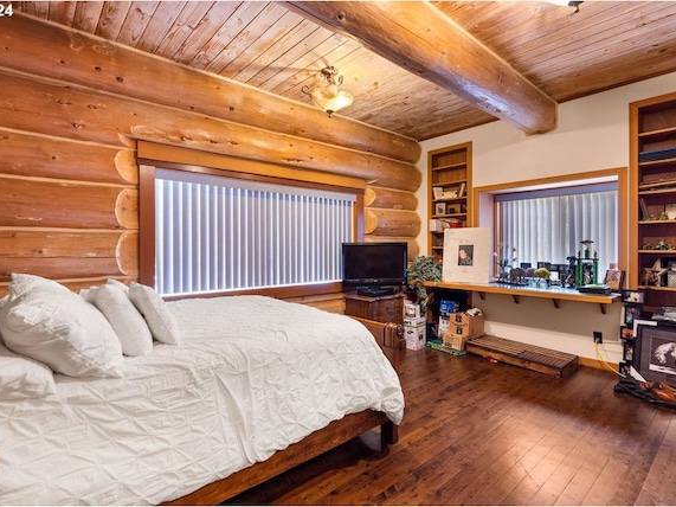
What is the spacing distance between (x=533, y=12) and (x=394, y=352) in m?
2.39

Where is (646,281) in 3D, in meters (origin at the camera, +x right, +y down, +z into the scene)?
(2.84, 0.26, 3.18)

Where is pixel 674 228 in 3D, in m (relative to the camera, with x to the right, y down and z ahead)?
(3.07, -0.23, 3.16)

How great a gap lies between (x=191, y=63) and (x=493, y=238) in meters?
3.95

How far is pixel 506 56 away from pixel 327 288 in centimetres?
280

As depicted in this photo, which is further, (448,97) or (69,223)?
(448,97)

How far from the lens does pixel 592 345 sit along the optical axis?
3498mm

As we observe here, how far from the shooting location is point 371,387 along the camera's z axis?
6.41 ft

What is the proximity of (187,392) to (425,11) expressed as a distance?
99.2 inches

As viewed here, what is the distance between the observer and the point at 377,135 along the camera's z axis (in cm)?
440

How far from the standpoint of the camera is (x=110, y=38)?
8.32ft

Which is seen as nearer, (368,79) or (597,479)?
(597,479)

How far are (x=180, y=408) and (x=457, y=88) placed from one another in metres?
2.70

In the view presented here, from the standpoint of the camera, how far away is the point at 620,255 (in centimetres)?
334

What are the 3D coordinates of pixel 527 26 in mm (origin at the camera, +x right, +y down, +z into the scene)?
(1303, -1558, 2380)

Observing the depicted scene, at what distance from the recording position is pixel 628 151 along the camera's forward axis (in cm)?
324

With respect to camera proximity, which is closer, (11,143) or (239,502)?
(239,502)

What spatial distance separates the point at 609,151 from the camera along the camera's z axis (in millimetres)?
3352

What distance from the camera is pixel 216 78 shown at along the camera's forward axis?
307 cm

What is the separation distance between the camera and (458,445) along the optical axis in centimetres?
212

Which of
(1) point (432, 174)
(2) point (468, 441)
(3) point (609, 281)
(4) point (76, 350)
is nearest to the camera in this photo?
(4) point (76, 350)

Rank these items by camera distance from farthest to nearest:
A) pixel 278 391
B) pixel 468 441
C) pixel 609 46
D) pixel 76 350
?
pixel 609 46 > pixel 468 441 > pixel 278 391 > pixel 76 350

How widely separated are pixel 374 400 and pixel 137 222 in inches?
89.5
